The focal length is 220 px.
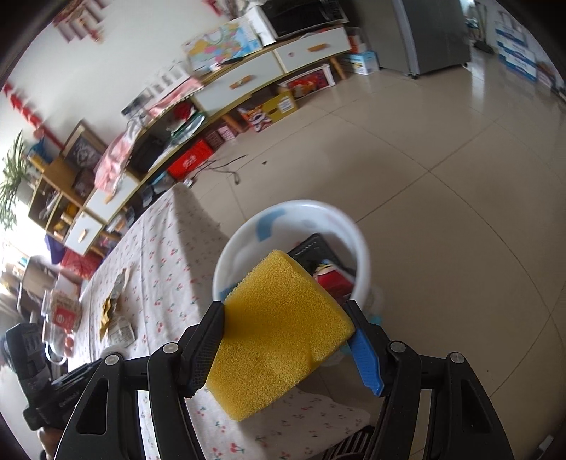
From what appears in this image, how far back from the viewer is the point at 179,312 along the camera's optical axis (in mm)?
268

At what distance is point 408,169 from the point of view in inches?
23.21

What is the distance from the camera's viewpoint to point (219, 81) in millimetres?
827

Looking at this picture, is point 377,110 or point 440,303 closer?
point 440,303

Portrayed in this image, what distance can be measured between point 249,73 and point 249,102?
0.188 m

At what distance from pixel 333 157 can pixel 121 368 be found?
82.1cm

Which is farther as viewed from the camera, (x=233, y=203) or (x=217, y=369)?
(x=233, y=203)

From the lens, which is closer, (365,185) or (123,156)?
(365,185)

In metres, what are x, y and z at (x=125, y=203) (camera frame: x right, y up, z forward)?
(-0.981, 0.283, 1.063)

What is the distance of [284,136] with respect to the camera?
3.094ft

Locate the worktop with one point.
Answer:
[159, 269]

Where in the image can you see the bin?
(290, 245)

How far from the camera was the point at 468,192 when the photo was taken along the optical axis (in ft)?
1.526

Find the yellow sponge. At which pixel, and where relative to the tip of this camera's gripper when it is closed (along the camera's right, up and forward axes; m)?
[279,336], offset (-0.003, -0.004, -0.034)

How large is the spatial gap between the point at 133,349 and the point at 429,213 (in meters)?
0.742

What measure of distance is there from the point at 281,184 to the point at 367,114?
0.537 meters

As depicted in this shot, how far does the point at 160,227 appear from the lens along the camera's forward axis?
0.395 m

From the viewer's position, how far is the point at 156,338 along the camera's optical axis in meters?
0.258

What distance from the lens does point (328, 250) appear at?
0.916ft

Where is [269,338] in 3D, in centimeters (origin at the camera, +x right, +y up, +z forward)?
(-0.7, -4.2, 9.6)
